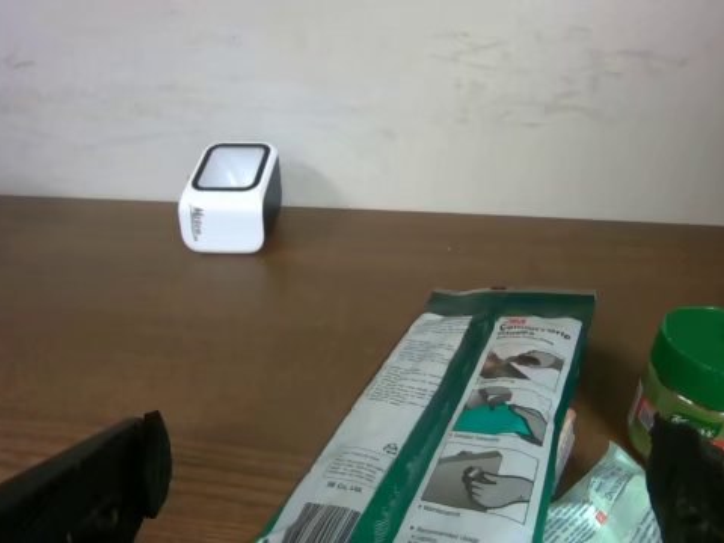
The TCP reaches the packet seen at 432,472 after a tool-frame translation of 18 millimetres right, 130 millimetres down and 115 millimetres forward.
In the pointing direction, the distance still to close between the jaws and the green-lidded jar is 129 millimetres.
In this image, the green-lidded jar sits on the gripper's right.
